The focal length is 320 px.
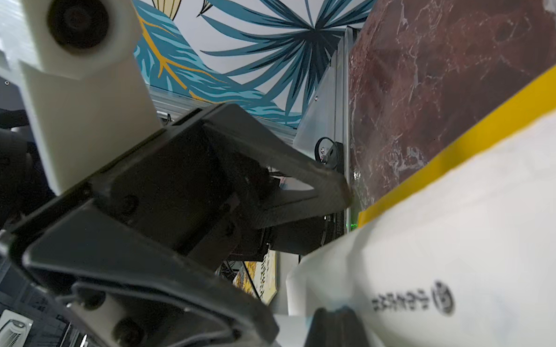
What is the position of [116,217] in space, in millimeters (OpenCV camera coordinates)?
(-62, 15, 142)

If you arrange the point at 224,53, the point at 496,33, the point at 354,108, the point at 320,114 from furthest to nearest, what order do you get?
the point at 224,53 > the point at 320,114 > the point at 354,108 > the point at 496,33

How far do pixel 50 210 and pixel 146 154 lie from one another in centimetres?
3.8

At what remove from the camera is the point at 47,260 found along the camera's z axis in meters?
0.115

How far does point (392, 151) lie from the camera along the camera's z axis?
267mm

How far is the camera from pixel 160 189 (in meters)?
0.154

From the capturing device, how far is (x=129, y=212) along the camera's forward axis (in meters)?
0.145

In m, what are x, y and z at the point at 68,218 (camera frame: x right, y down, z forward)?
(-0.071, 0.014, 0.125)

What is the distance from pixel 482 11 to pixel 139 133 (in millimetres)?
211

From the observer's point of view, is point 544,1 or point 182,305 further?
point 544,1

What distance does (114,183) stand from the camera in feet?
0.456

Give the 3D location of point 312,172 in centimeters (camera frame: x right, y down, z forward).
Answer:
(1.6, -0.1, 13.4)

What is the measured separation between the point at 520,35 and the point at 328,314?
0.542 feet

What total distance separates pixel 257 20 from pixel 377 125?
31.2cm

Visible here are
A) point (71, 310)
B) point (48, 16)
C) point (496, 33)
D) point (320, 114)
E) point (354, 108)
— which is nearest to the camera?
point (48, 16)

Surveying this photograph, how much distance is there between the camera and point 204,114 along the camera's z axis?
16.8 cm

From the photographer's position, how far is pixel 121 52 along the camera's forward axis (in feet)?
0.439

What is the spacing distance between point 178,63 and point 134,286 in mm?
572

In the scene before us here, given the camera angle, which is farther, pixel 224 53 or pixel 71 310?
pixel 224 53

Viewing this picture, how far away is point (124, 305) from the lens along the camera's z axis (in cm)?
13.8

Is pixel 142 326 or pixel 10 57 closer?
pixel 10 57

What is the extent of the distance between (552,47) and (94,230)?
203 mm

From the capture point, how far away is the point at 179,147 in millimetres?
157
